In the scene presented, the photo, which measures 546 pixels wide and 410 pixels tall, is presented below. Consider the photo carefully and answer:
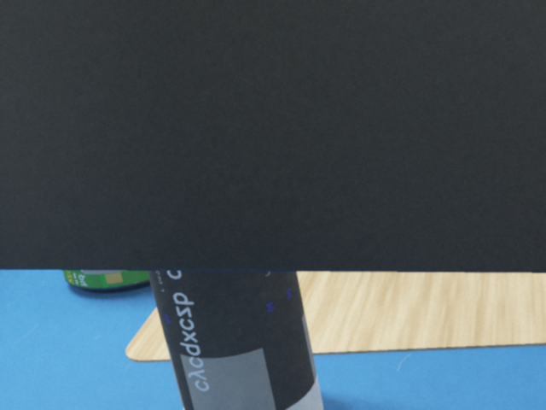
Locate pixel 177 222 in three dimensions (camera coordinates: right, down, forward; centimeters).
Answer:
(-2.0, 0.4, 19.3)

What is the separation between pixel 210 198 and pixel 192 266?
17 mm

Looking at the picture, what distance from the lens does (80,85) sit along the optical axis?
0.623ft

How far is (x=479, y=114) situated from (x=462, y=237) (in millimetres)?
24

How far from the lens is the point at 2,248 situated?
0.217m

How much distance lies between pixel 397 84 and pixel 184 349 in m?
0.150

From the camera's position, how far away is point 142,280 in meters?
0.436

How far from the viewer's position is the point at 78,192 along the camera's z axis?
0.660ft

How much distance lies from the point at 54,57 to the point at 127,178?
2.9 centimetres

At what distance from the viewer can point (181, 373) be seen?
0.967 ft

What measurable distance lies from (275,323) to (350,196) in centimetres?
11.7

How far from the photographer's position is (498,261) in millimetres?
168

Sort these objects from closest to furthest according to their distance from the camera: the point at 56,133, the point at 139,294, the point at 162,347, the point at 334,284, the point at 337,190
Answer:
the point at 337,190, the point at 56,133, the point at 162,347, the point at 334,284, the point at 139,294

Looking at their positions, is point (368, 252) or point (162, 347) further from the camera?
point (162, 347)

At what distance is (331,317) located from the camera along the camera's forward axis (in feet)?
1.235

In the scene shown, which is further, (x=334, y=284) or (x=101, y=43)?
(x=334, y=284)

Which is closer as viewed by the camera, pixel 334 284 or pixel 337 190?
pixel 337 190

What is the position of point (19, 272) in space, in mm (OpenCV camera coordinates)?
(-137, 37, 496)

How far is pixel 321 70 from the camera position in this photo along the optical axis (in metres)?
0.167

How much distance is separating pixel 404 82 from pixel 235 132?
36mm

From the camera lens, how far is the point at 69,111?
193 mm

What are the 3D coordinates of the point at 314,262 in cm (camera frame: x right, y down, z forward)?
(0.8, 1.1, 18.4)

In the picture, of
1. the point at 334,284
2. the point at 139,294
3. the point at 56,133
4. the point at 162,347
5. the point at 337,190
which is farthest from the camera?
the point at 139,294
